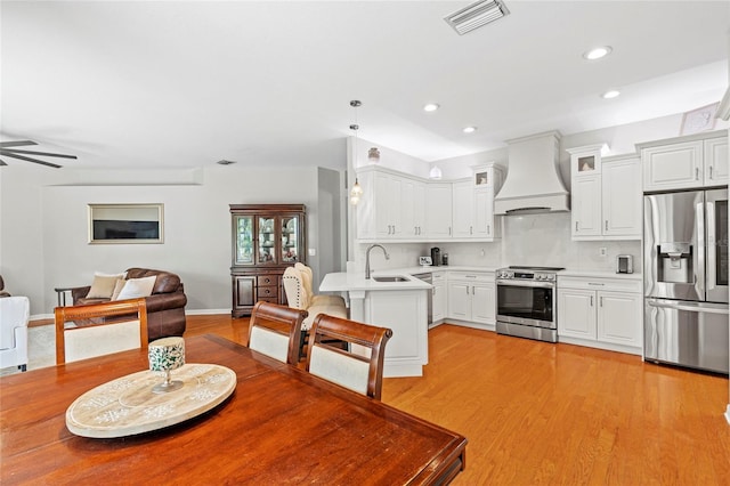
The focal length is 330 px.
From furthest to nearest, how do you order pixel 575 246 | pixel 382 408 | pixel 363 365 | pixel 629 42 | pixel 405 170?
pixel 405 170
pixel 575 246
pixel 629 42
pixel 363 365
pixel 382 408

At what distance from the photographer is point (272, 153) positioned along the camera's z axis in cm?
520

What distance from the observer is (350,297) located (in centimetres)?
318

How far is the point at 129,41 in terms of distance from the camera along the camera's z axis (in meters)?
2.27

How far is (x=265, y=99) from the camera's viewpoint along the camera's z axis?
10.7 ft

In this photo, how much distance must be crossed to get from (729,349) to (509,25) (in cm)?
326

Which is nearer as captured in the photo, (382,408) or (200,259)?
(382,408)

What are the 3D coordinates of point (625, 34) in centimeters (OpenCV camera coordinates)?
(181, -144, 229)

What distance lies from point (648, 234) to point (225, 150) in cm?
541

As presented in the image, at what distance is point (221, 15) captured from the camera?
201 centimetres

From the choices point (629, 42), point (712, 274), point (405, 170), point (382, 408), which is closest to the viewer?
point (382, 408)

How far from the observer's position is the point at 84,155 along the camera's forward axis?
5.14 metres

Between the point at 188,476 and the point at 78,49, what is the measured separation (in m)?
3.00

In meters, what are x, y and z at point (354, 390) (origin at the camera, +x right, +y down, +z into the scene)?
(-0.04, 0.54, 1.22)

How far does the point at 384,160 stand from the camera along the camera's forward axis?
4852mm

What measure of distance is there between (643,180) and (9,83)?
599 centimetres

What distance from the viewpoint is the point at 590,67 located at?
8.93 feet

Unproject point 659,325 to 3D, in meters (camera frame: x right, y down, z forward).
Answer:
(2.95, 0.83, 3.30)

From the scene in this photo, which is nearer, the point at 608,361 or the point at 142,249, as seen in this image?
the point at 608,361

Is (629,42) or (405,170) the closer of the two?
(629,42)

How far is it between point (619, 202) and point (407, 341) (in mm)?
2977

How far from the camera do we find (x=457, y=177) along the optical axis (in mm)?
5449

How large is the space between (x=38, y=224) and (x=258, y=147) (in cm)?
447
